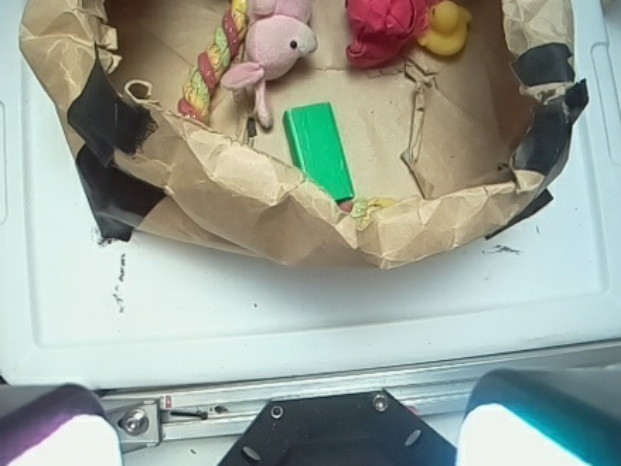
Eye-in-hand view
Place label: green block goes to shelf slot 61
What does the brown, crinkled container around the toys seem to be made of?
It seems to be made of brown paper.

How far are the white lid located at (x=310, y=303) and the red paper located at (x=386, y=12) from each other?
17.2 centimetres

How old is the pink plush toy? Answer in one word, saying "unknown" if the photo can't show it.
Unknown

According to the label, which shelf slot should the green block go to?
Shelf slot 61

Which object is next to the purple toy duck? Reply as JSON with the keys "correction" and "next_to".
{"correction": "the toy duck is yellow, not purple", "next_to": "a crumpled red or pink object"}

